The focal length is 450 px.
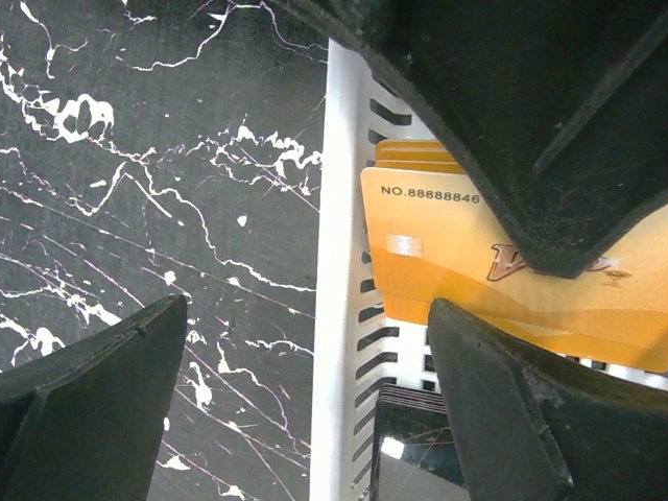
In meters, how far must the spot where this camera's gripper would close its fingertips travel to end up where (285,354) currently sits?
0.048

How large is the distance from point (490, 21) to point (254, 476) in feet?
0.641

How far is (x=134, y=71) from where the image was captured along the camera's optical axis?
21.2 centimetres

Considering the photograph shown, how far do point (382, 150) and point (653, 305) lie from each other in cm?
8.4

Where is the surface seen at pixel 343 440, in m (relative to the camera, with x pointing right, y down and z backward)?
(0.003, 0.059, -0.139)

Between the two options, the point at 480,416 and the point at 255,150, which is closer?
the point at 480,416

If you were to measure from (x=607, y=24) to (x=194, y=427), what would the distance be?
212mm

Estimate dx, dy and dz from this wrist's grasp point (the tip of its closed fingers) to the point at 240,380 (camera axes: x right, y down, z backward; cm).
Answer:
(-3.2, 3.9, -4.9)

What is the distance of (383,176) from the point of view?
0.445 ft

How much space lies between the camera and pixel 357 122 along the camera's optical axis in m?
0.132

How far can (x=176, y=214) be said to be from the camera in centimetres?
20.6

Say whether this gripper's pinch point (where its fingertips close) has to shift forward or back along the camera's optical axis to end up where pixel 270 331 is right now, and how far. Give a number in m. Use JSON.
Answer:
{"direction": "forward", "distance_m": 0.042}

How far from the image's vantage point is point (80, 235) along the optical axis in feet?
0.758

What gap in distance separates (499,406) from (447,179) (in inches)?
2.52

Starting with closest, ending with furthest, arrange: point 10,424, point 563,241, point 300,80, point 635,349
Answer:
point 10,424 → point 563,241 → point 635,349 → point 300,80

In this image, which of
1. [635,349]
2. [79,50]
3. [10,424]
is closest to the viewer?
[10,424]

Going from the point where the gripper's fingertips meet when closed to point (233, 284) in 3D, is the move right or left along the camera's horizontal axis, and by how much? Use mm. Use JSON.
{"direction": "left", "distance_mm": 35}

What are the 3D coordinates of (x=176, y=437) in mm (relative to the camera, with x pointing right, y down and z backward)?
(-76, 91, -213)

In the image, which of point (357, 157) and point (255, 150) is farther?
point (255, 150)

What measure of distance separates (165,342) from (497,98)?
10.3cm

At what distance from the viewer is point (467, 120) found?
8.5 centimetres

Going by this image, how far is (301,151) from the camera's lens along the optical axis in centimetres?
18.2

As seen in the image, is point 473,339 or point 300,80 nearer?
point 473,339

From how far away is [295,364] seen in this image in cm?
18.7

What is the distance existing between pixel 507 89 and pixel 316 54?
116 millimetres

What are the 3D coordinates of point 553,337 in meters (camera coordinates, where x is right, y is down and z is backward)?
(0.065, 0.026, -0.137)

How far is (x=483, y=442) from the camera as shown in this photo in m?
0.105
